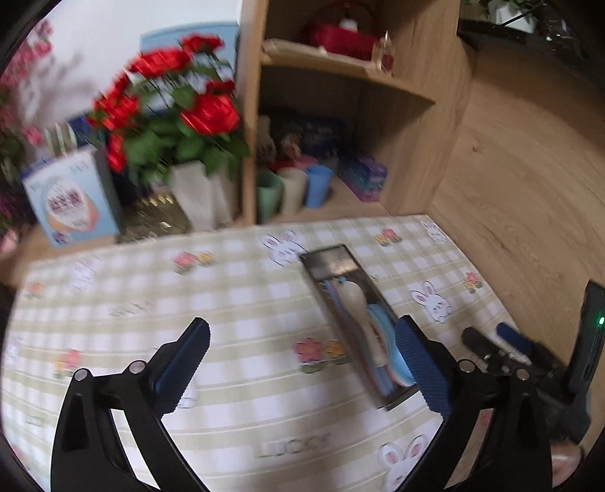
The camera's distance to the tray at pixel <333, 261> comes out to 40.9 centimetres.
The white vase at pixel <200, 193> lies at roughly 42.0 centimetres from the camera.
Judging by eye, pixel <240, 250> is 44.9 centimetres from the camera.
